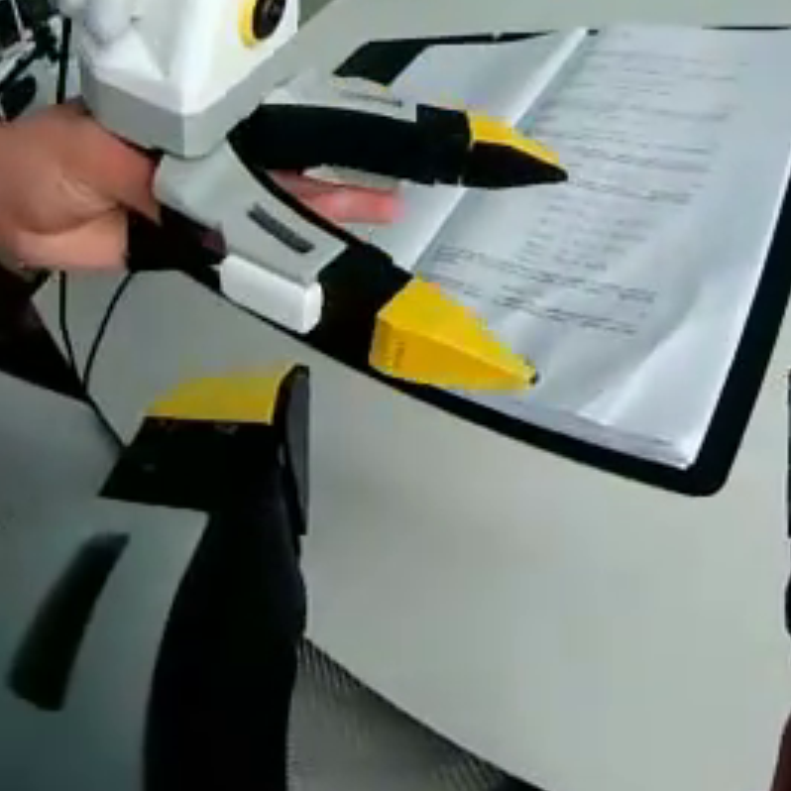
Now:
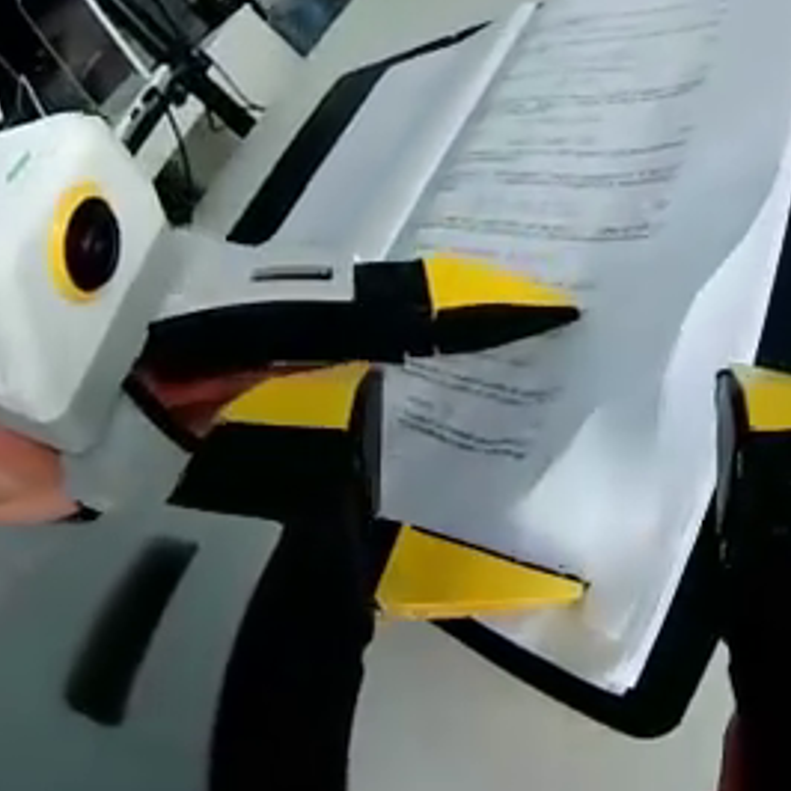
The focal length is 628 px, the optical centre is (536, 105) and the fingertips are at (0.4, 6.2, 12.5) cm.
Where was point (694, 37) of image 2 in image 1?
[719, 85]
